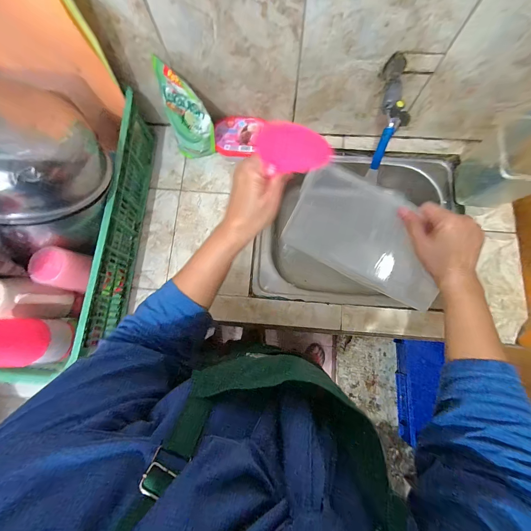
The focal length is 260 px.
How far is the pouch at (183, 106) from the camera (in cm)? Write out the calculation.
Endpoints: (156, 56), (194, 158)
True span ≈ 24.2 cm
Apparent span = √((194 - 156)² + (158 - 56)²) = 109 px
Distance = focal length · true span / apparent span = 260 · 24.2 / 109 = 57.7 cm
